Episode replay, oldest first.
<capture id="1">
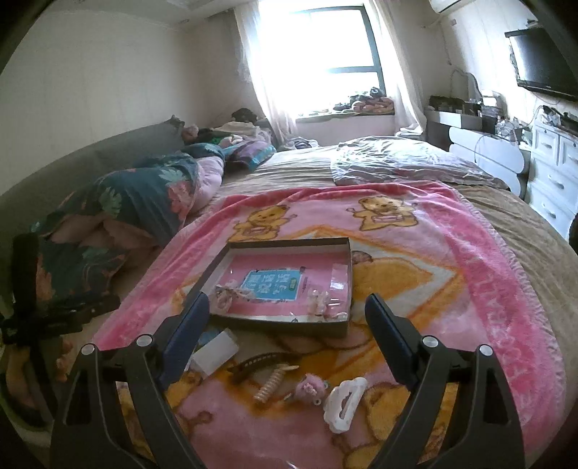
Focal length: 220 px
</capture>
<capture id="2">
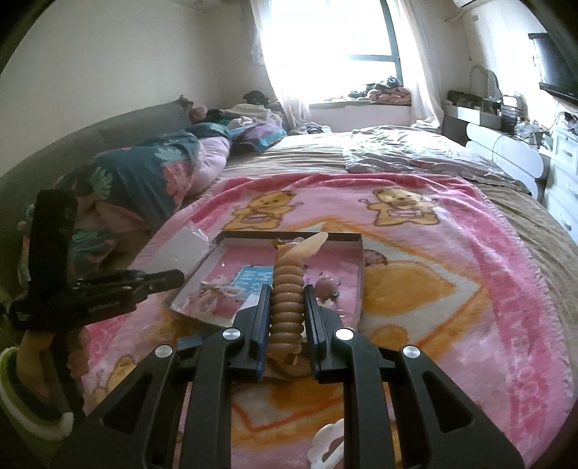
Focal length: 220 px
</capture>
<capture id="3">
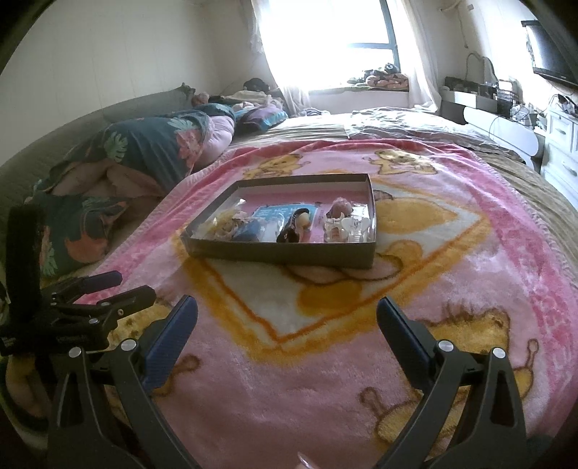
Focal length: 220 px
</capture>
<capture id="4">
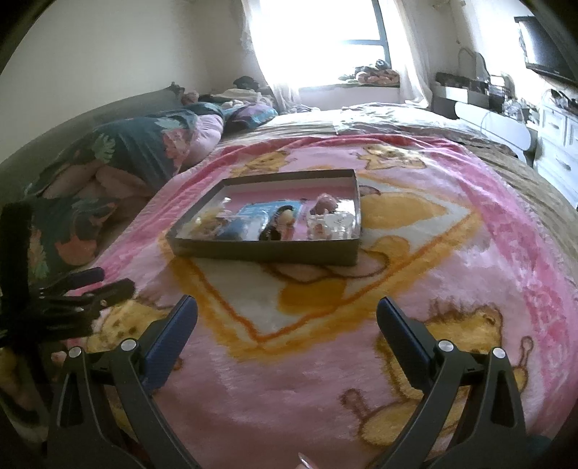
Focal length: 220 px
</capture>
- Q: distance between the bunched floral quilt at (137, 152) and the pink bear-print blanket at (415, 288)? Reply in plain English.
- It's about 720 mm.
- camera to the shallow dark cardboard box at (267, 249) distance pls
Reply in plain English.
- Close to 281 mm.
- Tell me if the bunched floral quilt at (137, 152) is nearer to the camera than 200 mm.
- No
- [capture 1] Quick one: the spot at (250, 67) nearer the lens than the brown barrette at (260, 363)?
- No
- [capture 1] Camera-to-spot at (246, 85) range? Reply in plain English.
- The camera is 2367 mm from the spot at (246, 85).
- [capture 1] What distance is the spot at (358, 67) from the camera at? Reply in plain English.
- 2422 mm from the camera.
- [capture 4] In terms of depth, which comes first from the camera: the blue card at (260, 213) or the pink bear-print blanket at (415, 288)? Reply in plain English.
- It looks like the pink bear-print blanket is nearer.
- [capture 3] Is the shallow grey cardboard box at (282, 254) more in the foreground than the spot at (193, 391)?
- No
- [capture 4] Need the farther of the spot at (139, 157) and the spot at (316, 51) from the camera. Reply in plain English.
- I'd go with the spot at (316, 51).
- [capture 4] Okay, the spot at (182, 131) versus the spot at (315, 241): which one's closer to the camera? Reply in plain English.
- The spot at (315, 241), it seems.
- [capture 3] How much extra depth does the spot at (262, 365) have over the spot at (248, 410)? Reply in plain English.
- About 35 mm further away.
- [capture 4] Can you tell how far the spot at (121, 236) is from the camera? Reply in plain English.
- I'd say 462 mm.
